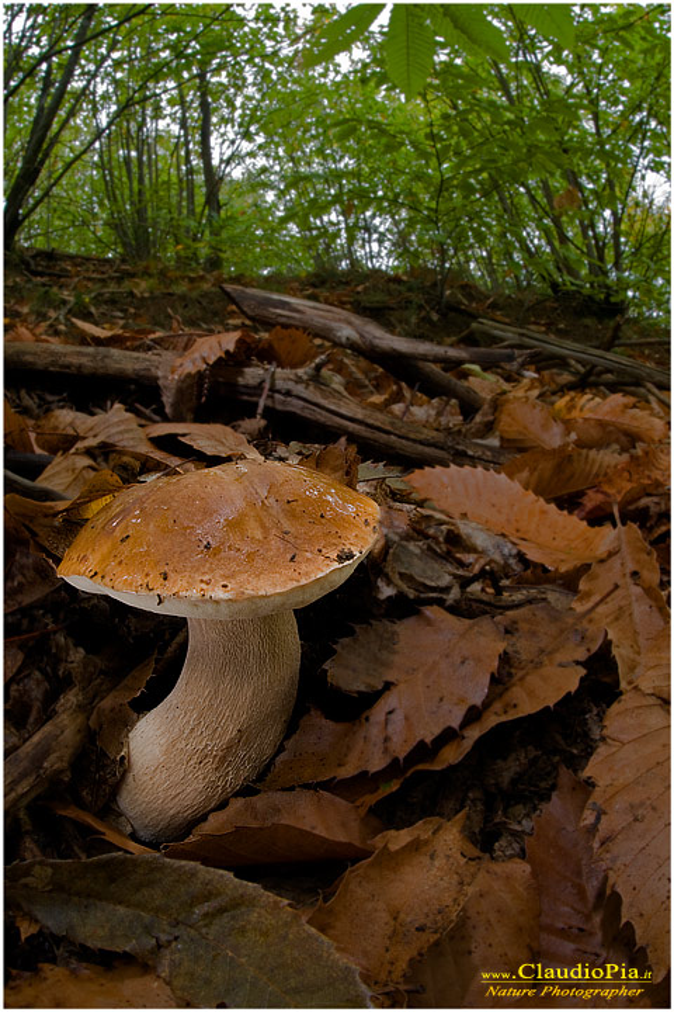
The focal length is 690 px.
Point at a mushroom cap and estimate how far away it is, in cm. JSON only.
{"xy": [225, 541], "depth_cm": 20.7}
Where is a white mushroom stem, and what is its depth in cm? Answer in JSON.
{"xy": [212, 724], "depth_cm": 25.3}
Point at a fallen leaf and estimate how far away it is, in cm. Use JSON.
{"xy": [636, 815], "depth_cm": 20.2}
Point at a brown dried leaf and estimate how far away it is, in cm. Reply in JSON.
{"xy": [190, 929], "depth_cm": 19.1}
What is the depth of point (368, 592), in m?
0.30
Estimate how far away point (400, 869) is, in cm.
20.5
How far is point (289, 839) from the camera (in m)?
0.21
